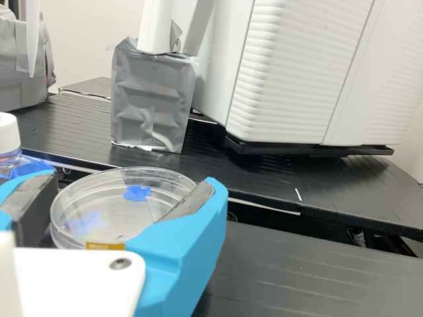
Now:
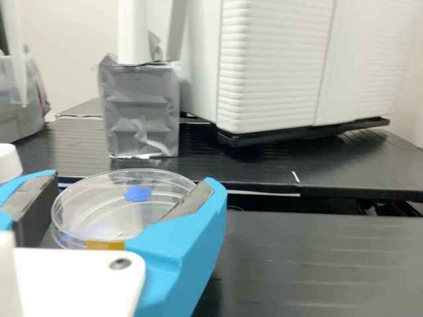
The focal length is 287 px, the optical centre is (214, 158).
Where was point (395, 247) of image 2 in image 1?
[394, 287]
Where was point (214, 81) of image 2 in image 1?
[230, 84]
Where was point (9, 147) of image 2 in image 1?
[10, 118]
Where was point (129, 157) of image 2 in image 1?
[132, 146]
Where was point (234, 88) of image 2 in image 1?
[250, 94]
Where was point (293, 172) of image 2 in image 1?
[295, 189]
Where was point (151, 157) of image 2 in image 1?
[153, 150]
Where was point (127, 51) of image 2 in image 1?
[148, 37]
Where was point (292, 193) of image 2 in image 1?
[293, 211]
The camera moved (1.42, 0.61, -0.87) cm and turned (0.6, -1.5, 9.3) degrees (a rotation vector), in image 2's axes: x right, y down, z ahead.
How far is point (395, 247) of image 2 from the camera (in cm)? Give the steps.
Same point in image 1: (394, 287)
Lens distortion: small
Without the rotation = (394, 287) rotated by (-0.6, 1.5, -9.3) degrees = (425, 261)
Shift in x = 425 − 395 = 30 px
Pixels from centre = 425 − 214 = 211 px
Depth = (focal length × move right − pixels from centre × move ahead) ÷ shift = (287 × 1.42 − 211 × (-0.87)) ÷ 30 = (407.54 − (-183.57)) ÷ 30 = 591.11 ÷ 30 = 19.7 cm
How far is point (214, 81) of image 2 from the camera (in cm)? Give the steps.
Same point in image 1: (230, 84)
Lens distortion: small
Without the rotation = (230, 84) rotated by (-0.6, 1.5, -9.3) degrees = (226, 85)
Shift in x = 226 − 214 = 12 px
Pixels from centre = 226 − 214 = 12 px
Depth = (focal length × move right − pixels from centre × move ahead) ÷ shift = (287 × 1.42 − 12 × (-0.87)) ÷ 12 = (407.54 − (-10.44)) ÷ 12 = 417.98 ÷ 12 = 34.8 cm
